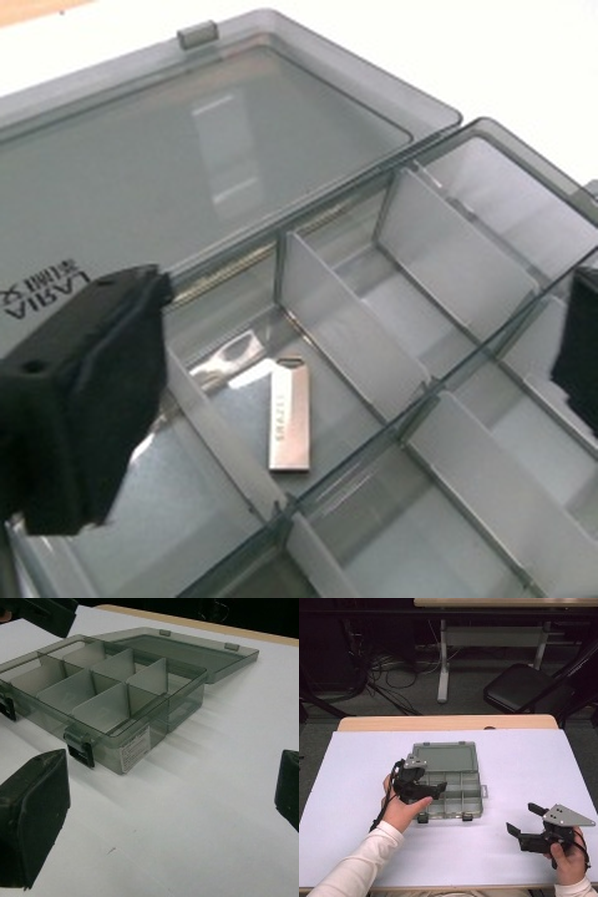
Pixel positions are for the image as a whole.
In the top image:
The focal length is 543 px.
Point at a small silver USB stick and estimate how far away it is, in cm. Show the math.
Location: (292, 414)
Opposite edges: (290, 360), (290, 469)
Size in pixels = 469 - 360 = 109 px
Physical size ≈ 3.6 cm
Depth = focal length · physical size / size in pixels = 543 · 3.6 / 109 = 17.9 cm
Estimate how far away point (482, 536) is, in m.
0.160
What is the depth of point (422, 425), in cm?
15.6
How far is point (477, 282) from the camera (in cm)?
18.1
